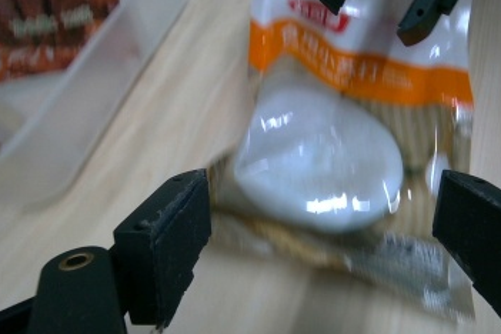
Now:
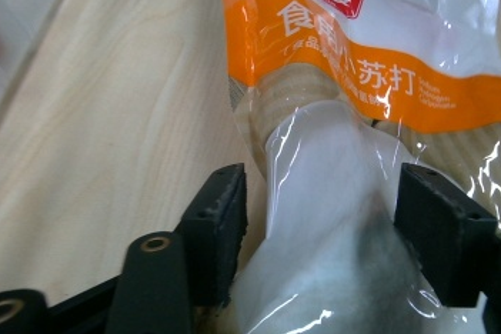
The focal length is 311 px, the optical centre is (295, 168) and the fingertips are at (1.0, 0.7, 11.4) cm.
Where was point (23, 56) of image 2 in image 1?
[147, 58]
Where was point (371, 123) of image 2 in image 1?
[340, 95]
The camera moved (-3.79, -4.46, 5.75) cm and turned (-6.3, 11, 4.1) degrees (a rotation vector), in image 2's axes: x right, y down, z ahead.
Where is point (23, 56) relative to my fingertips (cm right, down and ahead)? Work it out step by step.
Same point in image 1: (147, 58)
Lens distortion: small
With the camera's turn undone = (147, 58) rotated by (6.3, -11, -4.1) degrees = (44, 16)
Parallax in y = 16 - 56 = -40 px
Pixels from centre = 16 - 168 = -152 px
Depth = (focal length * move down - pixels from centre * move ahead) / parallax = (311 * (-4.46) - (-152) * 5.75) / (-40) = (-1387.06 - (-874)) / (-40) = -513.06 / (-40) = 12.8 cm
Right of the camera = (x - centre x) * depth / focal length = (23 - 295) * 12.8 / 311 = -11.2 cm
Down from the camera = (y - centre y) * depth / focal length = (56 - 168) * 12.8 / 311 = -4.6 cm
From the fingertips = (right, down, depth) - fingertips = (-11.2, -4.6, 12.8) - (1.0, 0.7, 11.4) = (-12.2, -5.3, 1.4) cm
Between the fingers? no
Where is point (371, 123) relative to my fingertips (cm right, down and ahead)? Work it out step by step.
Same point in image 1: (340, 95)
Lens distortion: small
With the camera's turn undone = (340, 95) rotated by (6.3, -11, -4.1) degrees = (274, 57)
Parallax in x = 274 - 371 = -97 px
Pixels from centre = 274 - 295 = -21 px
Depth = (focal length * move right - pixels from centre * move ahead) / parallax = (311 * (-3.79) - (-21) * 5.75) / (-97) = (-1178.69 - (-120.75)) / (-97) = -1057.94 / (-97) = 10.9 cm
Right of the camera = (x - centre x) * depth / focal length = (371 - 295) * 10.9 / 311 = 2.7 cm
Down from the camera = (y - centre y) * depth / focal length = (123 - 168) * 10.9 / 311 = -1.6 cm
From the fingertips = (right, down, depth) - fingertips = (2.7, -1.6, 10.9) - (1.0, 0.7, 11.4) = (1.7, -2.3, -0.5) cm
Between the fingers? no
